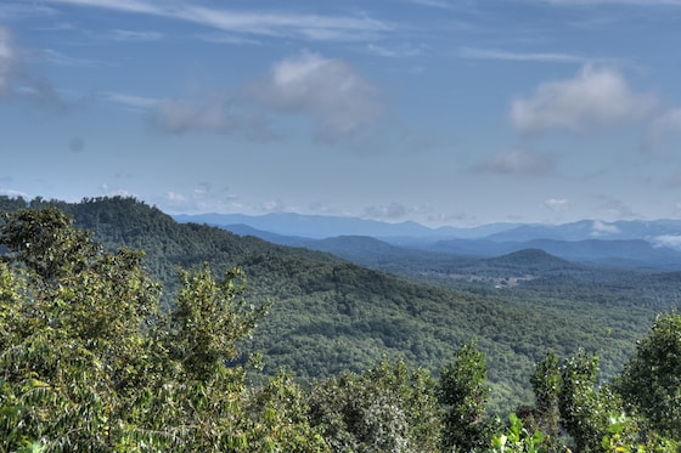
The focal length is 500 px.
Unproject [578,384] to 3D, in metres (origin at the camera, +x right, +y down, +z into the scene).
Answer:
(13.52, 9.00, 28.16)

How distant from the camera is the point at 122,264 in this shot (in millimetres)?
24756

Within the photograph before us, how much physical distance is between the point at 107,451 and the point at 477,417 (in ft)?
108

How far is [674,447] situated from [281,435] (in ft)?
27.0

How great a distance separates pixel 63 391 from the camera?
28.1 ft

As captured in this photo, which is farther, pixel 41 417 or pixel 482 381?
pixel 482 381

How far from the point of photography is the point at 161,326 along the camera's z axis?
17.6 meters

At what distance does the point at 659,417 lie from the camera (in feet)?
81.0

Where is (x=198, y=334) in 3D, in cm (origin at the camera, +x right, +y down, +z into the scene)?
(-456, 350, 1623)

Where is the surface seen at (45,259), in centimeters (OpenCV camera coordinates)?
(-1399, 157, 2416)

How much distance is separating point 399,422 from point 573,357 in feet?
48.4

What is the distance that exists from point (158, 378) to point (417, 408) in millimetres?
27360

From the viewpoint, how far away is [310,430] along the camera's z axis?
11.6 meters

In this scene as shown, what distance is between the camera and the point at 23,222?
2428cm

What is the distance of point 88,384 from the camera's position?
898 cm

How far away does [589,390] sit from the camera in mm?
25483

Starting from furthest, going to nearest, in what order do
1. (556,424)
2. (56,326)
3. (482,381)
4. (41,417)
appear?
(482,381) > (556,424) > (56,326) > (41,417)

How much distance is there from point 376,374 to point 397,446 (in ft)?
56.2

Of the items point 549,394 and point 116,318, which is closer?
point 116,318

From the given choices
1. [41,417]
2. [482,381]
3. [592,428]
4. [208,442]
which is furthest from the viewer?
[482,381]

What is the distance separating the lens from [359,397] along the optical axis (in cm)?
2685

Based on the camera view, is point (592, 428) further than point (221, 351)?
Yes

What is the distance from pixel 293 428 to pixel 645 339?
31518 millimetres
